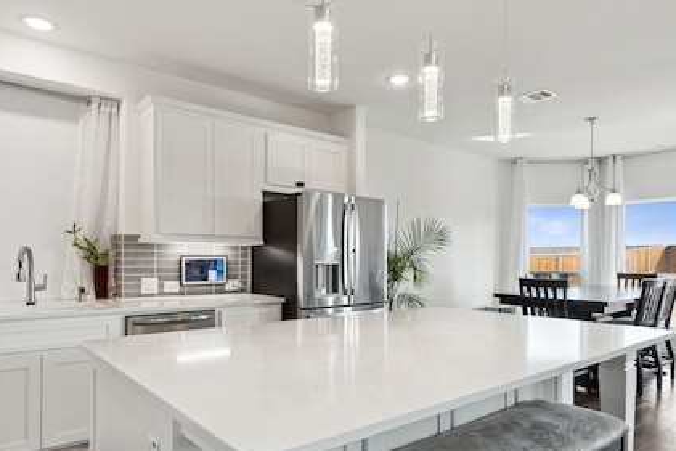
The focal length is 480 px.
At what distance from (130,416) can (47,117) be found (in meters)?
2.93

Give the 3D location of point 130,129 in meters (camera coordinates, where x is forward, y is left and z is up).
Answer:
(3.71, 1.54, 0.70)

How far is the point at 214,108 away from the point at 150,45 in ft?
2.37

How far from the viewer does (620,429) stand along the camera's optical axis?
170 cm

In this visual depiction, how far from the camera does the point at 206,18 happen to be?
303cm

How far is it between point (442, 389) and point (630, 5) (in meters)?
2.64

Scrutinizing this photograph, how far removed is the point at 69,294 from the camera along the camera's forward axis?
3.46 metres

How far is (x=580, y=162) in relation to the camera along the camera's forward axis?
6.96 meters

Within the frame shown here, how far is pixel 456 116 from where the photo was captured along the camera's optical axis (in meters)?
4.91

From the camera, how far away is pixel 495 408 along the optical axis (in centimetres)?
192

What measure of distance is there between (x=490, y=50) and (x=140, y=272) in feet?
9.86

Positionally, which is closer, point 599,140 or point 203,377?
point 203,377

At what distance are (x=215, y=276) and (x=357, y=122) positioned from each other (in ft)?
6.39

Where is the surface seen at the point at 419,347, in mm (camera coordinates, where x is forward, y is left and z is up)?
(1688, -299, -446)

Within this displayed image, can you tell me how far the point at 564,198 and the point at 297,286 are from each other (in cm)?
497

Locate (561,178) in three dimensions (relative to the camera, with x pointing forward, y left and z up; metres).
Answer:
(7.01, -3.31, 0.67)

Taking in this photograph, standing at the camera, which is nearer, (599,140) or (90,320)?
(90,320)

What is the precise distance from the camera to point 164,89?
3891mm

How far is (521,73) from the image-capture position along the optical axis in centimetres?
373

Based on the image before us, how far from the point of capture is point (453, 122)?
5150mm

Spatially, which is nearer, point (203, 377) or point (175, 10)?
point (203, 377)

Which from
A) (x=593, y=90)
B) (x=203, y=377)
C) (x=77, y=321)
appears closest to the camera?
(x=203, y=377)

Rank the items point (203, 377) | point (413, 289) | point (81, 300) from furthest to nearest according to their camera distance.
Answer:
1. point (413, 289)
2. point (81, 300)
3. point (203, 377)
